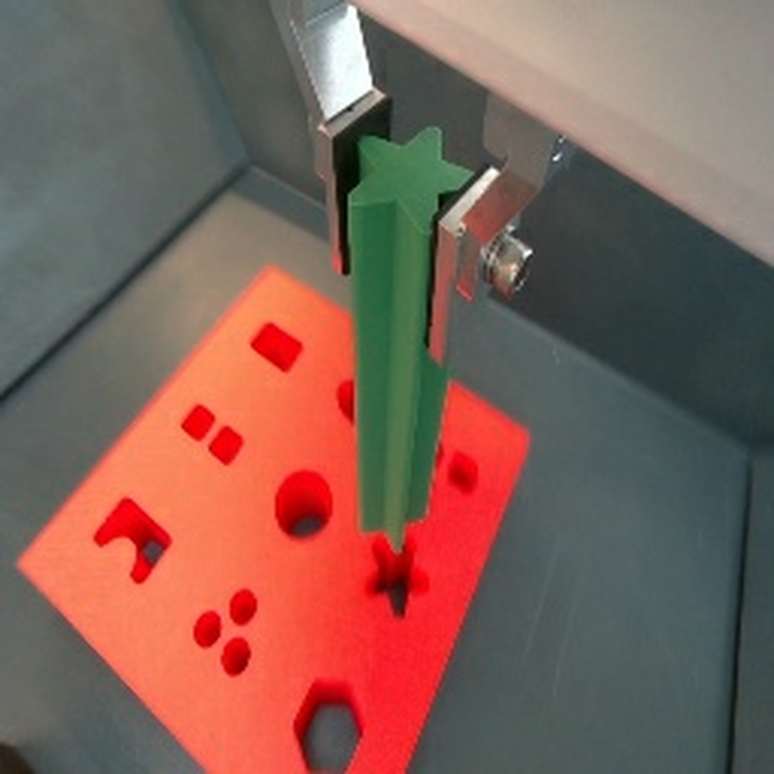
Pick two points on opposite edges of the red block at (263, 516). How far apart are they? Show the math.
Actual size ≈ 22.3 cm
Edges: (143, 415), (442, 665)
Apparent size = √((442 − 143)² + (665 − 415)²) = 390 px
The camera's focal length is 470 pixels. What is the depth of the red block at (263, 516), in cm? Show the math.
Distance = focal length × actual size / apparent size = 470 × 22.3 / 390 = 26.9 cm
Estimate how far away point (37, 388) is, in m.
0.38
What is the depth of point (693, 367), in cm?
38.1
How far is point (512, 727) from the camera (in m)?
0.28
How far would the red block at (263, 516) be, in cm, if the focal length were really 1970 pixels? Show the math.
Distance = focal length × actual size / apparent size = 1970 × 22.3 / 390 = 112.6 cm
